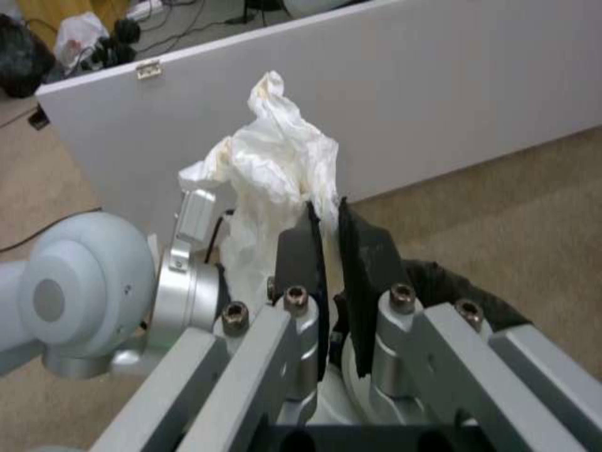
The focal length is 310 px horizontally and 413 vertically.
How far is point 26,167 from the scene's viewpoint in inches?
49.42

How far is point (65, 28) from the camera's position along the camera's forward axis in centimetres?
171.5

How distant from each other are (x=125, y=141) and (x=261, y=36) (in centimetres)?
32.9

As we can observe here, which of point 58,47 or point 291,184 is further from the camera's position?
point 58,47

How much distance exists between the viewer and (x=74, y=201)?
109.2 centimetres

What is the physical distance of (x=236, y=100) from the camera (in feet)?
2.146

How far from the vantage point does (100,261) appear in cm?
24.9

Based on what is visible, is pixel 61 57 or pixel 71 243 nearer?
pixel 71 243

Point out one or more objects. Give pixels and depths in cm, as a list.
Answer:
- tissue [276, 164]: 14.0 cm

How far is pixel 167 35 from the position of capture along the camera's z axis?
6.084 feet

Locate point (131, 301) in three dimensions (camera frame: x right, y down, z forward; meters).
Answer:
(-0.147, 0.050, 0.262)

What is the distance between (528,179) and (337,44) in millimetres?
659

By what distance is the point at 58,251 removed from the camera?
9.36 inches

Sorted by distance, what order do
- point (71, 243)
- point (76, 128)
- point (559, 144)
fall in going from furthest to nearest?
point (559, 144) → point (76, 128) → point (71, 243)

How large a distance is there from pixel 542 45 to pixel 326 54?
0.561m

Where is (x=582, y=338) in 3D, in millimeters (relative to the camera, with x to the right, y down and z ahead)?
(582, 178, 634)

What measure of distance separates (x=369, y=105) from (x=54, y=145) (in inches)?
53.77

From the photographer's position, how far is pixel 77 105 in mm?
585
